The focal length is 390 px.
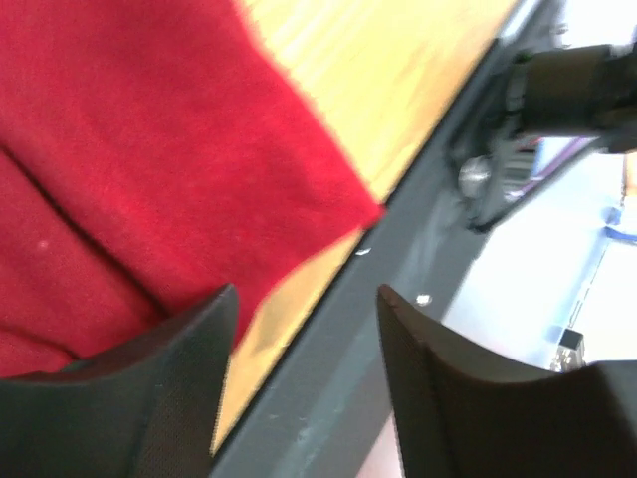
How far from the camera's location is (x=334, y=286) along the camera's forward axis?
0.721ft

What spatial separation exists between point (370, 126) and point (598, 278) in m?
0.730

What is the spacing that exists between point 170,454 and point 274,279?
93 mm

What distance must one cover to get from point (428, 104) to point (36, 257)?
217 mm

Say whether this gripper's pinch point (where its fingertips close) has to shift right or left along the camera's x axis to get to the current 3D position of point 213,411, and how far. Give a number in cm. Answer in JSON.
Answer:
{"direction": "left", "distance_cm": 2.5}

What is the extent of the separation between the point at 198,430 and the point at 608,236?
81.2 centimetres

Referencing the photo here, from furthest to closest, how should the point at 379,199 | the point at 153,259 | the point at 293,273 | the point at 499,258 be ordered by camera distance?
the point at 499,258, the point at 379,199, the point at 293,273, the point at 153,259

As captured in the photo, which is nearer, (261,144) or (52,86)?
(52,86)

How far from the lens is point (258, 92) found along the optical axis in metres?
0.145

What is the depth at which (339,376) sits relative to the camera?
238 millimetres

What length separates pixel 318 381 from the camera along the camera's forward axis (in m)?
0.225

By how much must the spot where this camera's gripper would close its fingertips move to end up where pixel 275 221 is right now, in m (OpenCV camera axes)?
(-0.013, -0.028, 0.013)

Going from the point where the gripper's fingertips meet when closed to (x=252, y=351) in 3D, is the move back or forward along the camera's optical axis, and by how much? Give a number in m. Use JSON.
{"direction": "forward", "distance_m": 0.036}

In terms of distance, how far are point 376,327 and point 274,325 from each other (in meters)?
0.086

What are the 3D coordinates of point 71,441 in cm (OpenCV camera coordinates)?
(-3.6, 2.9, 5.6)

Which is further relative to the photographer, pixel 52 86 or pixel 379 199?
pixel 379 199

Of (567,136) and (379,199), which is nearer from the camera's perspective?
(379,199)

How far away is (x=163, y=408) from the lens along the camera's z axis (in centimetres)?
8.0

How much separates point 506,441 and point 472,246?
288 mm

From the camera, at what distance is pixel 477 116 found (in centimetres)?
26.8

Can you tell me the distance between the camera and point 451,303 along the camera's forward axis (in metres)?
0.315

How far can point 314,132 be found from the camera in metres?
0.163

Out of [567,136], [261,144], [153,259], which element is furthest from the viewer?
[567,136]

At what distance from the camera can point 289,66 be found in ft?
0.540

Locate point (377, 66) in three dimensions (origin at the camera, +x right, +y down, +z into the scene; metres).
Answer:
(0.030, -0.092, 0.202)

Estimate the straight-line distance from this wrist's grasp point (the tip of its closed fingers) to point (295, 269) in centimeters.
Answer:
2.8

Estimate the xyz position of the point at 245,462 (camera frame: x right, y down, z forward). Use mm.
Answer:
(-39, 113, 200)
